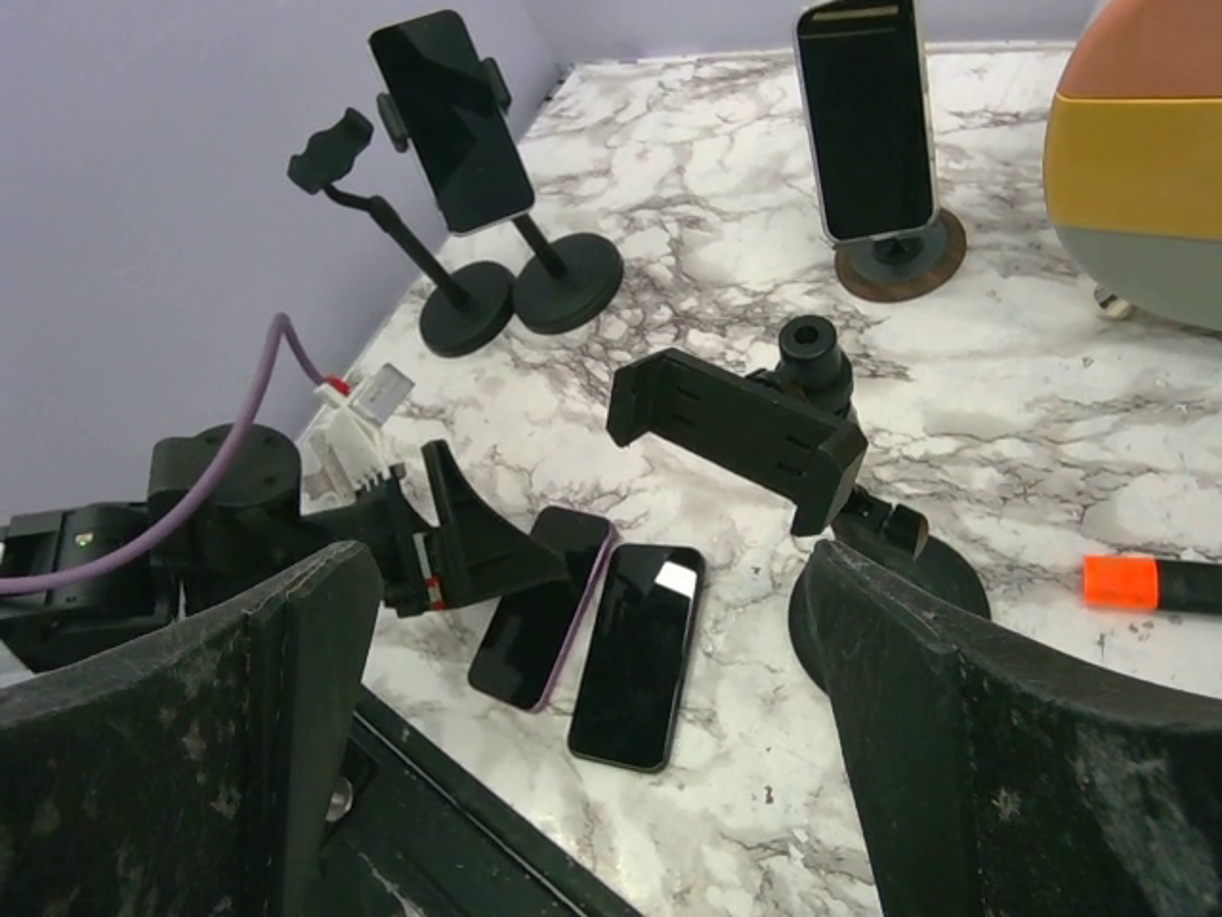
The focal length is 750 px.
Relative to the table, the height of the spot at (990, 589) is 0.0cm.
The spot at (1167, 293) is 4.7cm above the table.
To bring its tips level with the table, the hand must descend 33.0cm.
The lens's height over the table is 45.2cm.
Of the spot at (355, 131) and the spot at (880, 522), the spot at (880, 522) is lower.
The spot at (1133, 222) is 10.3cm above the table.
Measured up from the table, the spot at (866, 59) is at 15.1cm.
